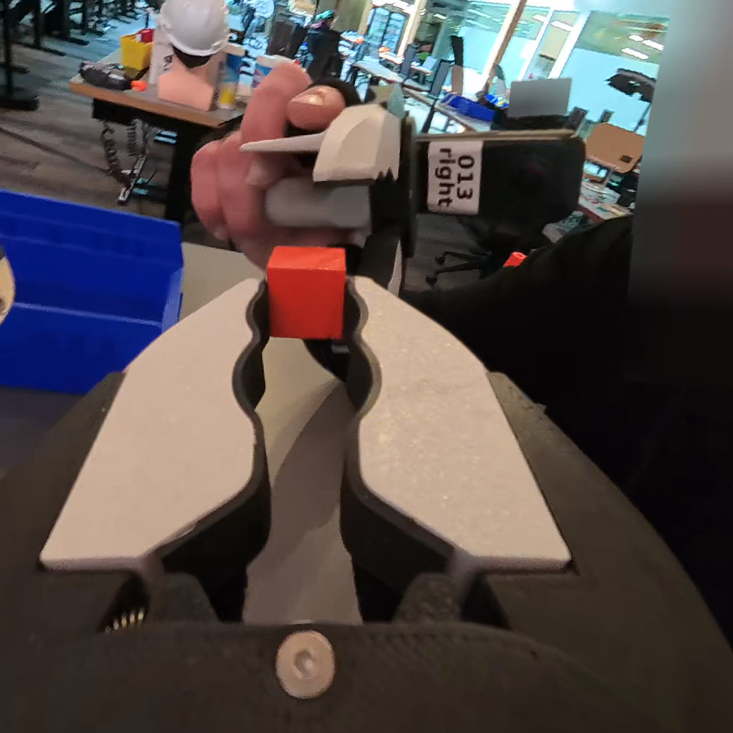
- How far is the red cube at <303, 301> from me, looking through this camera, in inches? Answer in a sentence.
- The range from the camera to the red cube at <303, 301> is 4.9 inches.
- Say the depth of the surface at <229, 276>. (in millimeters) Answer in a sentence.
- The surface at <229, 276> appears at a camera distance of 687 millimeters.
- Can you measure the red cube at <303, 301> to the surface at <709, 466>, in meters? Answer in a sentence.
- The surface at <709, 466> lies at a distance from the red cube at <303, 301> of about 0.342 meters.
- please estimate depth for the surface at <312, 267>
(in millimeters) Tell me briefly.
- The surface at <312, 267> sits 122 millimeters from the camera.
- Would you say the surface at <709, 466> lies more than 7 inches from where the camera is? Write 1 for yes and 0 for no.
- 1
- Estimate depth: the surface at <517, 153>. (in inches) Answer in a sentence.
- The camera sees the surface at <517, 153> at a depth of 9.9 inches.
